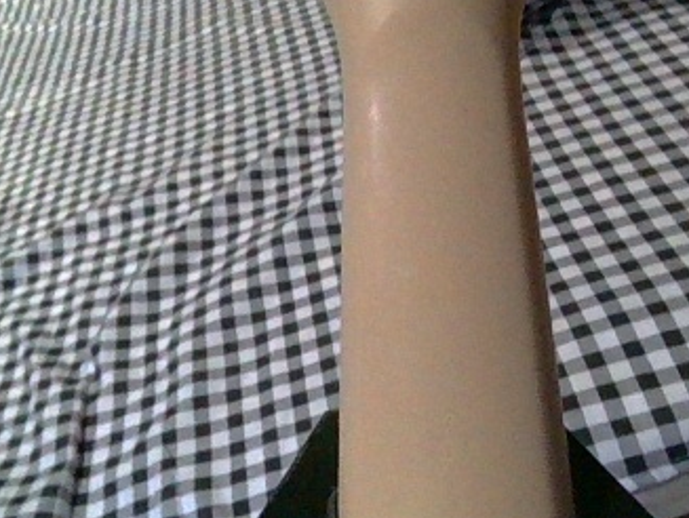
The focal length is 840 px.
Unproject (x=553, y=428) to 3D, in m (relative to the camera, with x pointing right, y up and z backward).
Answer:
(0.021, -0.017, -0.084)

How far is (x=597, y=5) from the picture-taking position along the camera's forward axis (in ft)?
2.313

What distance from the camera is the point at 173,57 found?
0.941 meters

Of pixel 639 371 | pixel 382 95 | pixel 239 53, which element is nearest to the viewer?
pixel 382 95

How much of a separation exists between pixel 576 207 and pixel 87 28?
2.576 ft

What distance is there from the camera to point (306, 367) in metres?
0.520

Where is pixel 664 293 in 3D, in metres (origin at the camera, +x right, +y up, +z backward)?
(0.178, -0.019, -0.460)

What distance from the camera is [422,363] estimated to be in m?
0.084

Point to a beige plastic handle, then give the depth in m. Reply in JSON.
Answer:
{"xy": [430, 163], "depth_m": 0.095}

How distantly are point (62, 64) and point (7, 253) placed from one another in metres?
0.375

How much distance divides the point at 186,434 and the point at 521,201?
17.55 inches

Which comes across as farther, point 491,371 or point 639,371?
point 639,371

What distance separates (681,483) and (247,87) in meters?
0.565

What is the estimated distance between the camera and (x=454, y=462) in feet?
0.259

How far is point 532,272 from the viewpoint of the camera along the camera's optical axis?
3.59 inches

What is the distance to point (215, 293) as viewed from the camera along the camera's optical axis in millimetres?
592

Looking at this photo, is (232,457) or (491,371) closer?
(491,371)

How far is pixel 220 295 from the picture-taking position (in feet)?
1.933

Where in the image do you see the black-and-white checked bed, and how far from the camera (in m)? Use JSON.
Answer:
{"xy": [11, 268], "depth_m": 0.702}
